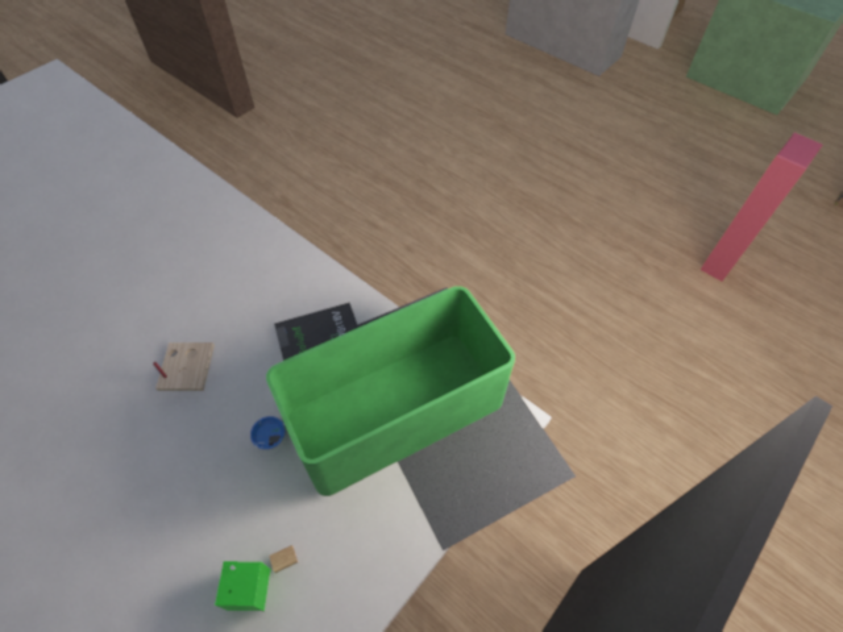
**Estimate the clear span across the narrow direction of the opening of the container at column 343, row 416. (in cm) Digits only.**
18.5

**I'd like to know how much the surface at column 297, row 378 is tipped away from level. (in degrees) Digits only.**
90

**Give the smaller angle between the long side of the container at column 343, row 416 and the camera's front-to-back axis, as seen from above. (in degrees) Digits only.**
61

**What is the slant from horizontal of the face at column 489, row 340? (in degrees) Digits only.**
90

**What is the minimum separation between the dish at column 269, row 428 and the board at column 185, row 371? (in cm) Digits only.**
14.3

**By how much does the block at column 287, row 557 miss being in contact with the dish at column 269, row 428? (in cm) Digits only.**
18.5

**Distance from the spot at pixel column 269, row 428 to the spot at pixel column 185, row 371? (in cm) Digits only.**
22.9

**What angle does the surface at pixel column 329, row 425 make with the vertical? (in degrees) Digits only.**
90

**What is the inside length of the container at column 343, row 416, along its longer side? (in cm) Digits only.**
39.3

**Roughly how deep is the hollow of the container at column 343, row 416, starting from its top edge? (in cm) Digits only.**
17.3

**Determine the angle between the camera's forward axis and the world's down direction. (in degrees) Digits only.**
34

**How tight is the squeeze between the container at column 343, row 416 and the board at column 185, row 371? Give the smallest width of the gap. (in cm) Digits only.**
18.6

